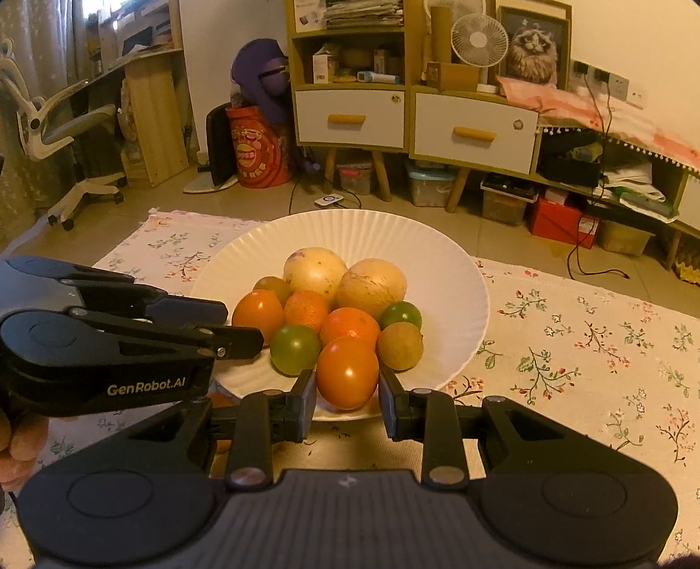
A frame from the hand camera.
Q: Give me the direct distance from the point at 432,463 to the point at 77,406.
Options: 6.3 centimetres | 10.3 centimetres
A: 10.3 centimetres
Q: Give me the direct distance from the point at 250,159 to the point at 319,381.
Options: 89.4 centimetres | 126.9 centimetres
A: 126.9 centimetres
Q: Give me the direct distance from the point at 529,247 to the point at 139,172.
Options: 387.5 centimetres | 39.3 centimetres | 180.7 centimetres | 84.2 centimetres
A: 180.7 centimetres
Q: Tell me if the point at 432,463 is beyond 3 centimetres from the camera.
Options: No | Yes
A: Yes
